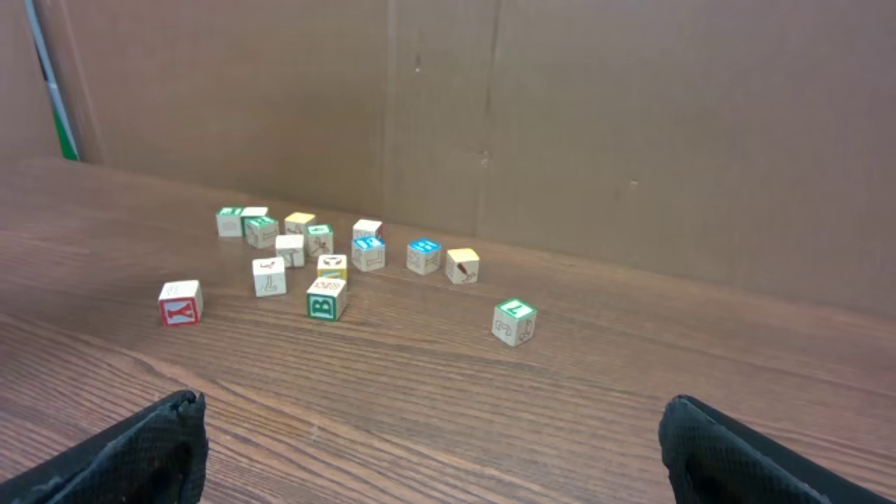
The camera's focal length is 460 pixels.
Question: Does the small cube at (182, 293) lie closer than 70 cm to the tips of the claw?
(A) Yes
(B) No
Answer: A

Question: Robot, how far forward along the gripper's axis is the teal-faced cube at (424, 251) from your fingertips?
(A) 41 cm
(B) 25 cm
Answer: A

Question: If we only count the gripper's forward direction, how far is the wooden cube at (328, 291) from the fingertips?
(A) 15 cm
(B) 31 cm
Answer: B

